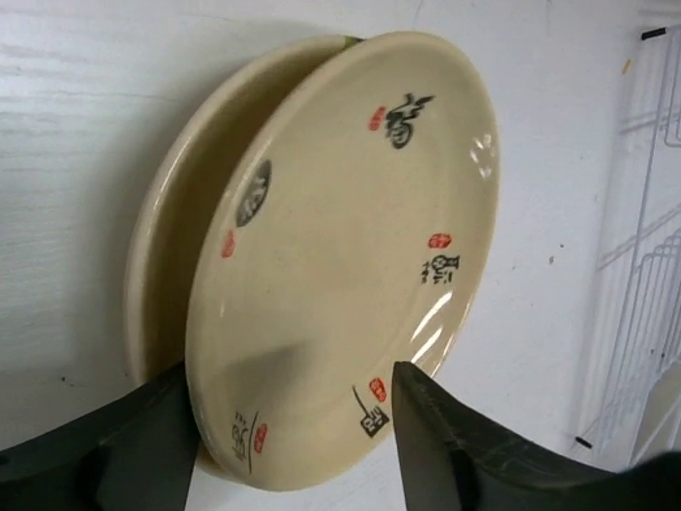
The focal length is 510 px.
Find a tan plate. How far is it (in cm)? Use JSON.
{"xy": [345, 249], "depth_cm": 18.0}
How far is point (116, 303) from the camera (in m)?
0.149
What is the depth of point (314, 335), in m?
0.181
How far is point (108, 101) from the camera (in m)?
0.132
